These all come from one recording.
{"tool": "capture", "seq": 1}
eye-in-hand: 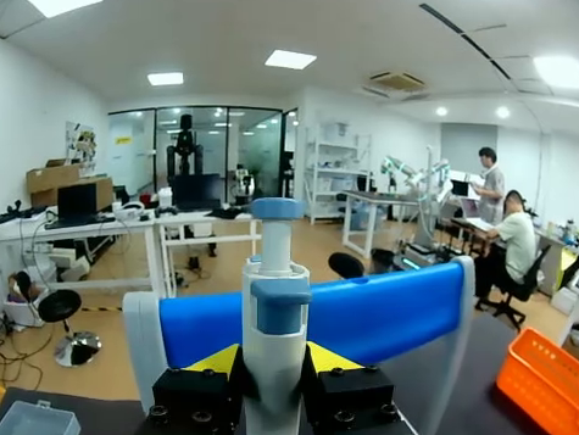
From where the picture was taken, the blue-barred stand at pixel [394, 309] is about 0.18 m away.
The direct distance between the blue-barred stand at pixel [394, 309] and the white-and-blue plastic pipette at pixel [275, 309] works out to 0.13 m.
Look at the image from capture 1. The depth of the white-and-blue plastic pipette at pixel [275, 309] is 0.08 m.
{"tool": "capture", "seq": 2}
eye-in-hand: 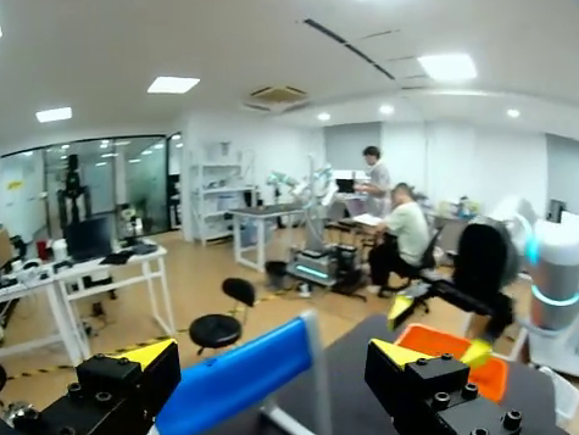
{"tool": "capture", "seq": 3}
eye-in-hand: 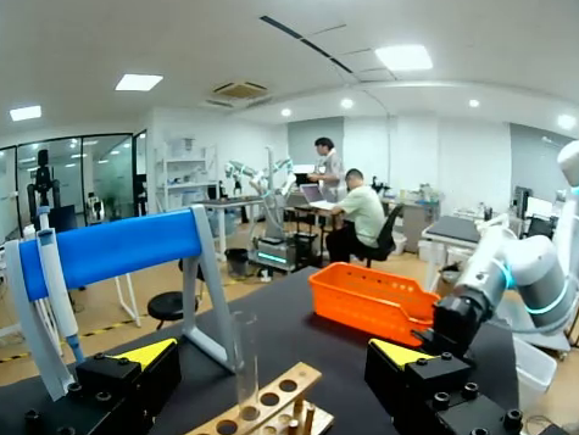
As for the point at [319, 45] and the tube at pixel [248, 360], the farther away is the point at [319, 45].
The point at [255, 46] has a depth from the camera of 2.53 m.
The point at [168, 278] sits 2.63 m from the camera.
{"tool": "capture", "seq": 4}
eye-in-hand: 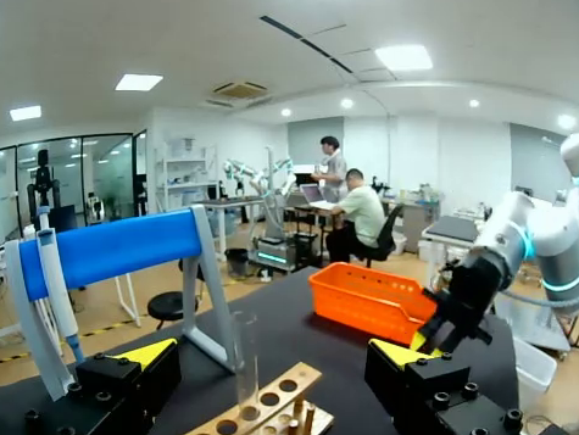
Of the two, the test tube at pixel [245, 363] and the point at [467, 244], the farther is the point at [467, 244].
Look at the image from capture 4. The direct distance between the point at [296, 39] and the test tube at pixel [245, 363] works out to 3.02 m.
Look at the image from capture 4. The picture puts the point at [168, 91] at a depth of 3.62 m.
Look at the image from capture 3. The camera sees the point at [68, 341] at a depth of 0.18 m.
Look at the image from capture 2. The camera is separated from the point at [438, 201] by 4.45 m.
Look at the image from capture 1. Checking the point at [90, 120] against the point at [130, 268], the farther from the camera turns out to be the point at [90, 120].
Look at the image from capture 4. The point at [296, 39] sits 2.36 m from the camera.
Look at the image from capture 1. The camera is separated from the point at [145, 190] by 5.02 m.
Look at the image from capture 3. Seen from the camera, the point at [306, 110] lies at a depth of 5.19 m.
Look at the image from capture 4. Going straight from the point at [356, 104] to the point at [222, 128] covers 2.83 m.
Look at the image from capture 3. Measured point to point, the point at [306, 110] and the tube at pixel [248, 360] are 5.57 m apart.
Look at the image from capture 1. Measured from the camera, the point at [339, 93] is 4.60 m away.
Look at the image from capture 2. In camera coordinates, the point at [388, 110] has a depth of 4.33 m.
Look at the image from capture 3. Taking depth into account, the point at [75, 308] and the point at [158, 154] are 3.31 m apart.
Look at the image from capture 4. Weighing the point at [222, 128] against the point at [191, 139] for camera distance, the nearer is the point at [191, 139].
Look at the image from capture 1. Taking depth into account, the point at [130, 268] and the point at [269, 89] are 4.32 m apart.
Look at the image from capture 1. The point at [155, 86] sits 4.14 m from the camera.
